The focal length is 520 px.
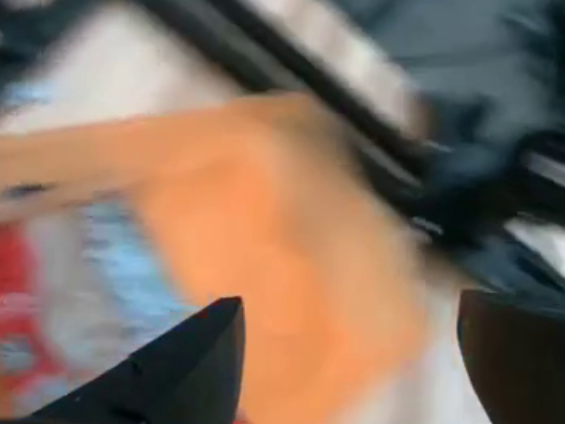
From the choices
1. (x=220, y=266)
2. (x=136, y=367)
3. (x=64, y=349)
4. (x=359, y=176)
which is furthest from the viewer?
(x=359, y=176)

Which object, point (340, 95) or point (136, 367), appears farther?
point (340, 95)

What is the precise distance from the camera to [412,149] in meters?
0.510

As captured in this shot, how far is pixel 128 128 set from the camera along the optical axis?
13.81 inches

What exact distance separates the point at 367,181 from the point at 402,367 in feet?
0.562

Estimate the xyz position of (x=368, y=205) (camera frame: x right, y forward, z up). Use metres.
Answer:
(0.080, 0.480, 0.006)

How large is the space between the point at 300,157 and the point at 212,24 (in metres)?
0.128

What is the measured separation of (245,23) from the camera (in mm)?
445

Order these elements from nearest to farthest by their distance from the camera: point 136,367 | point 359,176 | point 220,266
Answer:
point 136,367 < point 220,266 < point 359,176

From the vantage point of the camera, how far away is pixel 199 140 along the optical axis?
38.6cm

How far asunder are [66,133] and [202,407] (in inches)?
10.89

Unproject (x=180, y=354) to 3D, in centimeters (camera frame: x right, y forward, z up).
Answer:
(-1.6, 7.9, -2.2)

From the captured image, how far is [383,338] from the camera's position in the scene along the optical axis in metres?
0.426

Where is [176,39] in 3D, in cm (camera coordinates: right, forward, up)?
(-8.2, 41.0, 13.4)

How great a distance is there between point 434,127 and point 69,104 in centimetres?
36.5

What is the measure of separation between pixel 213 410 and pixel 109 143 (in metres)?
0.280

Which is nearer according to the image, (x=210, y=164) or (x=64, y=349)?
(x=64, y=349)

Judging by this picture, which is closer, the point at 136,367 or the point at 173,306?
the point at 136,367

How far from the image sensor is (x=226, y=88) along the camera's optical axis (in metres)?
0.422

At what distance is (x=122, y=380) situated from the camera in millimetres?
72

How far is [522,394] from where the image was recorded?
0.250ft

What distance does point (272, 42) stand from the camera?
45.7cm

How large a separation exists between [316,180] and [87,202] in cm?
20.3
